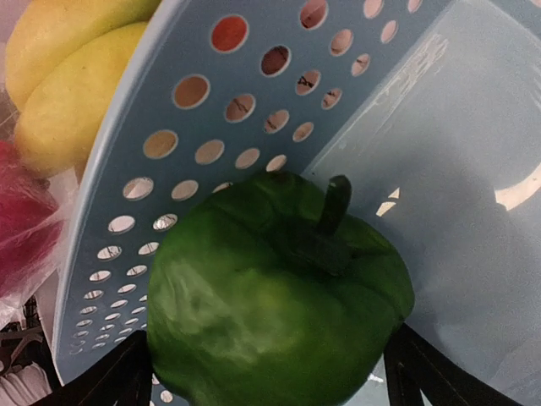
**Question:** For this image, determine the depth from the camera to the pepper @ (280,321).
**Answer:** Maybe 0.061 m.

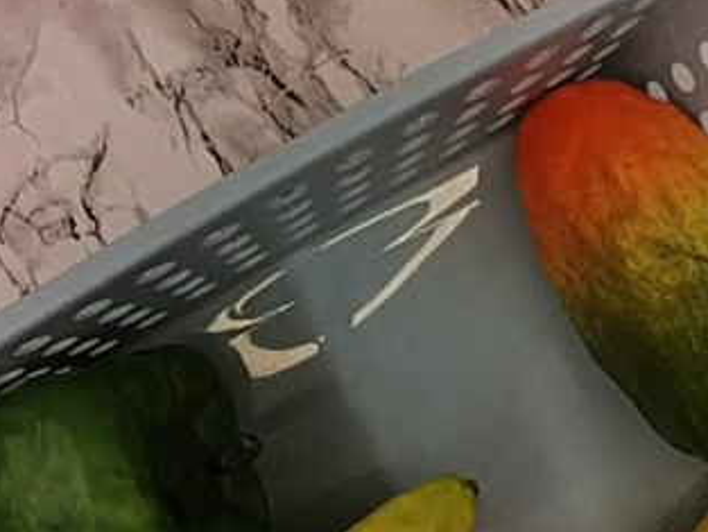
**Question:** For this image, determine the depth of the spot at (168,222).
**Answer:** Maybe 0.134 m.

